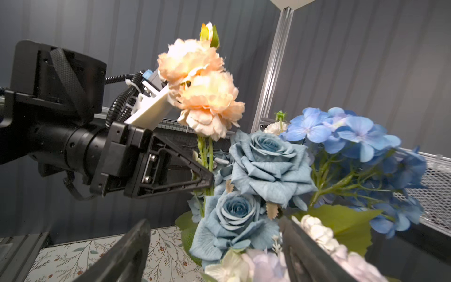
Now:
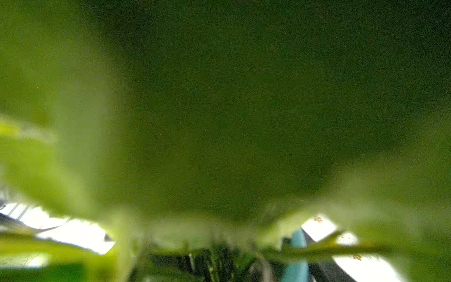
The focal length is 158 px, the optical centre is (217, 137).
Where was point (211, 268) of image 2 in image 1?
out of view
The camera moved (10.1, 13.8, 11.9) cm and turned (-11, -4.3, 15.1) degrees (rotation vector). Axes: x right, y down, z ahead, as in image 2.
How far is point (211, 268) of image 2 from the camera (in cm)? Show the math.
In image 1: out of view, so can't triangulate
Estimated depth: about 8.2 cm
